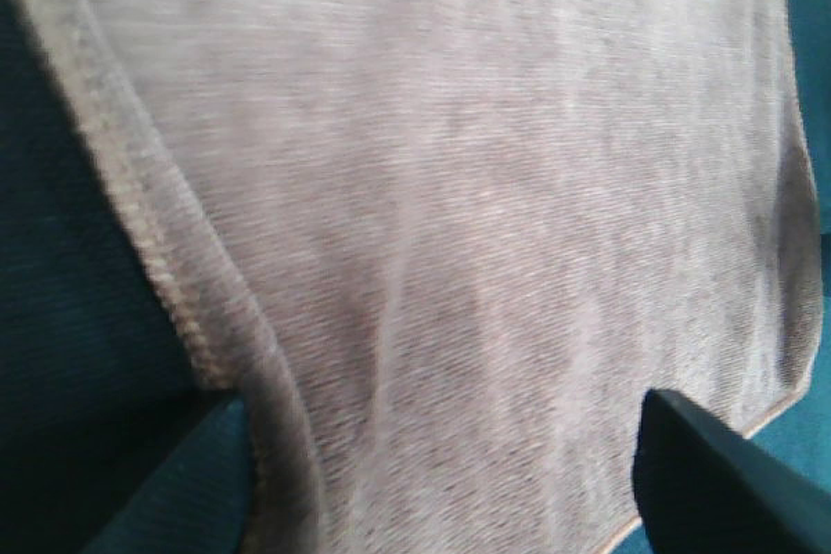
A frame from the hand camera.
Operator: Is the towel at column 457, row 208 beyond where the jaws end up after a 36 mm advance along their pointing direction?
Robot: Yep.
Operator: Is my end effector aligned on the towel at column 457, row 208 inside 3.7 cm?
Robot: Yep.
